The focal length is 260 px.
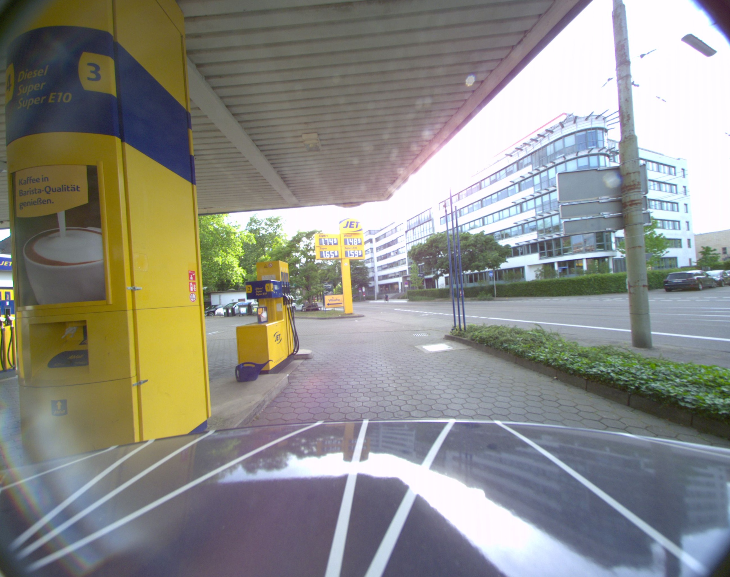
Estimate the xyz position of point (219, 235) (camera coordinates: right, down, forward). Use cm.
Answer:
(-2140, -812, 3731)

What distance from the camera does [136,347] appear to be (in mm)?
2027

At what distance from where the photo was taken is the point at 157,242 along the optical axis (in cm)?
230

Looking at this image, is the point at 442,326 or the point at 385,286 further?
the point at 385,286

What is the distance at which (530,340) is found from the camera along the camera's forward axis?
5662 millimetres

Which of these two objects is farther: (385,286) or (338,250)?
(385,286)

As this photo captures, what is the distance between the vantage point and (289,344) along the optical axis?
235 inches

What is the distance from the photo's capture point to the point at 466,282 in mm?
48179

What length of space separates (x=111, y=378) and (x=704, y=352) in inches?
429

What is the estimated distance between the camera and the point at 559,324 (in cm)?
1121

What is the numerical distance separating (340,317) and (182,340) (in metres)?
16.6

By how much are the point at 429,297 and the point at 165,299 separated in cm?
3899

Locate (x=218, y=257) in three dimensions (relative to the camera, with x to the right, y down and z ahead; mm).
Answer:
(-20056, -4566, 34703)

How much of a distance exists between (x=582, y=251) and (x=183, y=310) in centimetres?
4046

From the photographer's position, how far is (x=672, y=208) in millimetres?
43197

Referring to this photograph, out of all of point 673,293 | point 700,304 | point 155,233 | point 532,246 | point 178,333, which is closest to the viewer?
point 155,233

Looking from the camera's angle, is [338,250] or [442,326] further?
[338,250]

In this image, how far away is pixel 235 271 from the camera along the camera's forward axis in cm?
3609

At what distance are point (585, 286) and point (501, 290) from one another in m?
8.61

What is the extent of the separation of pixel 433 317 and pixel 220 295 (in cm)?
3094

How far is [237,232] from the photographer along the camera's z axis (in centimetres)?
3622

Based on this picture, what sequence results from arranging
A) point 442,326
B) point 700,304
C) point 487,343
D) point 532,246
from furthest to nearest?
point 532,246 > point 700,304 > point 442,326 > point 487,343

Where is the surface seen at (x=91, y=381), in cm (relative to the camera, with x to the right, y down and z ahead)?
(-189, 62, 177)
